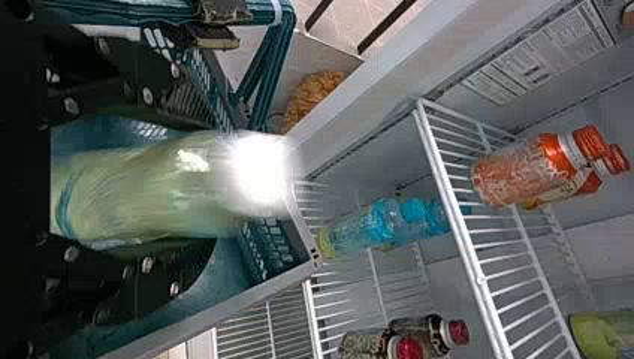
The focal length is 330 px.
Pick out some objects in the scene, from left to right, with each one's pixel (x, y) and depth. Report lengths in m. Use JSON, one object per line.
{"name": "blue plastic bottle", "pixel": [380, 223], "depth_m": 0.474}
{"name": "dark bottle with red cap", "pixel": [437, 335], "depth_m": 0.524}
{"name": "orange bottle", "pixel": [519, 172], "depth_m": 0.363}
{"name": "orange bottle", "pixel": [589, 180], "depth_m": 0.414}

